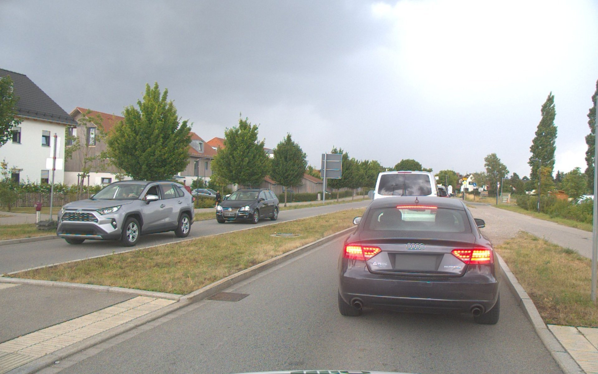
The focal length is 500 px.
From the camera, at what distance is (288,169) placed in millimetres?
49299

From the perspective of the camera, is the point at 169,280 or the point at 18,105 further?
the point at 18,105

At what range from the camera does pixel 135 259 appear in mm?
9895

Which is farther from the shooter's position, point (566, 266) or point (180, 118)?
point (180, 118)

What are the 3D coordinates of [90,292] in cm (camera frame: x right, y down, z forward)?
(-299, 144, 704)

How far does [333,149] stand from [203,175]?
21021 millimetres

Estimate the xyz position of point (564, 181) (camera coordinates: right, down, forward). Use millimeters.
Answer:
(24154, -179, 46683)

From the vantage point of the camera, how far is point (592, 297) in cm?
658

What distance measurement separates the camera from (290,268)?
31.5 ft

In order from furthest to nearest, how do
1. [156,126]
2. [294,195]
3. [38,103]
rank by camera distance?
[294,195]
[38,103]
[156,126]

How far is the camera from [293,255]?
11.1m

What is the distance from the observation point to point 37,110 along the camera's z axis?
38.3 meters

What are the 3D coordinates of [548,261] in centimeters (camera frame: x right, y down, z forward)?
(490, 149, 1008)

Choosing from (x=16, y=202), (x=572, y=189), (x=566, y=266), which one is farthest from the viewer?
(x=572, y=189)

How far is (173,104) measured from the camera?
92.3 ft

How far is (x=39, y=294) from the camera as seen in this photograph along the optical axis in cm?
679

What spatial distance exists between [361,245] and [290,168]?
44136 mm

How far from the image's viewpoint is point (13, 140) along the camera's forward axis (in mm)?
17524

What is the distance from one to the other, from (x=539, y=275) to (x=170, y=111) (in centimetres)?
2312

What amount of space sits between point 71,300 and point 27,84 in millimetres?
41519

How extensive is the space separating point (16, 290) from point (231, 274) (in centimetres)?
316

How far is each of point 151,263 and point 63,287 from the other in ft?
6.74

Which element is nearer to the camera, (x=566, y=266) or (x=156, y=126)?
(x=566, y=266)
